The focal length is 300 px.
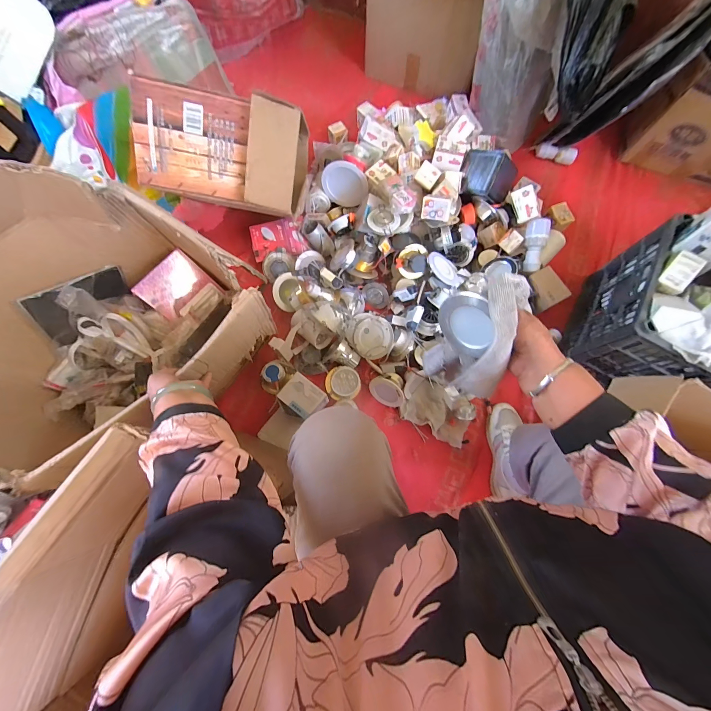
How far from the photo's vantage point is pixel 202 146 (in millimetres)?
679

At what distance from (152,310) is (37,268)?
0.684 ft

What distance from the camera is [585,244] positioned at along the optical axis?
1006mm

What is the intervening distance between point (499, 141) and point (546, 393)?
3.630ft

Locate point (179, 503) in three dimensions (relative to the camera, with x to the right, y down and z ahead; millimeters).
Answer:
(-160, 134, 276)

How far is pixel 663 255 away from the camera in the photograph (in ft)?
2.28

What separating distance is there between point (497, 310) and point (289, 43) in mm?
1559

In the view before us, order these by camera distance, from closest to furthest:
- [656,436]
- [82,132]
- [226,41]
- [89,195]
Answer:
[656,436] < [89,195] < [82,132] < [226,41]

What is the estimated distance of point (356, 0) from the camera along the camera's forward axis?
4.070 feet

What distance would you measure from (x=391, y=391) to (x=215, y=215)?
0.72 meters

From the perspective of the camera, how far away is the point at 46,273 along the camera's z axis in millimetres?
647

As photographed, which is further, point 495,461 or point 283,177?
point 495,461

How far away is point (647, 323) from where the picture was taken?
2.005ft

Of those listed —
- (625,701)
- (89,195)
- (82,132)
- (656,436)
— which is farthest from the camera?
(82,132)

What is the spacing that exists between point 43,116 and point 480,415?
1.38 meters

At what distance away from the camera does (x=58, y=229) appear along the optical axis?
606 mm

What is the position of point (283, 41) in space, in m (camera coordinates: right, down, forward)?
(-0.293, -1.276, 1.239)

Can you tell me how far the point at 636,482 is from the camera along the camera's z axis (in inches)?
11.43

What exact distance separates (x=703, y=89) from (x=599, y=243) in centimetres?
50.8

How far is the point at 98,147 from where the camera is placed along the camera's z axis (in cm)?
81.6

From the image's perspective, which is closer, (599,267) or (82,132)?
(82,132)

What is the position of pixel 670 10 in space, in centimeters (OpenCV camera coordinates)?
(107.7, -117.9, 103.9)

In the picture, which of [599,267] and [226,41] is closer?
[599,267]
